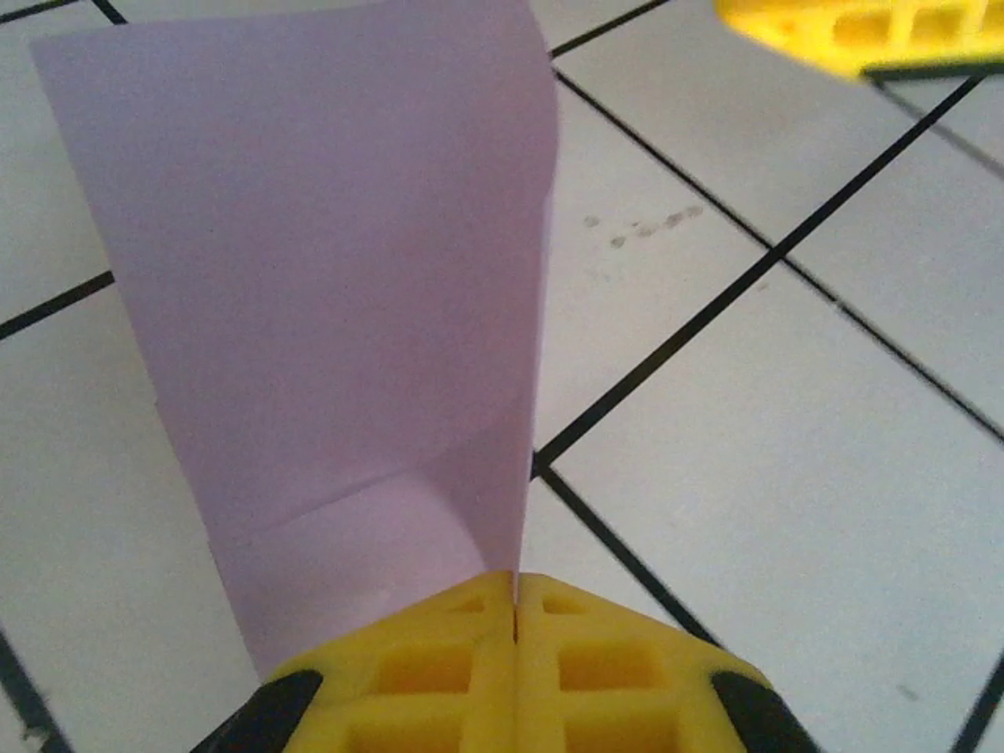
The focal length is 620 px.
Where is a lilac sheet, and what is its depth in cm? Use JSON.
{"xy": [319, 187], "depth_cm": 16.1}
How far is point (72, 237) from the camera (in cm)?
15.1
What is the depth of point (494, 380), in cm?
14.8
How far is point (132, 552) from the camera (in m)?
0.12
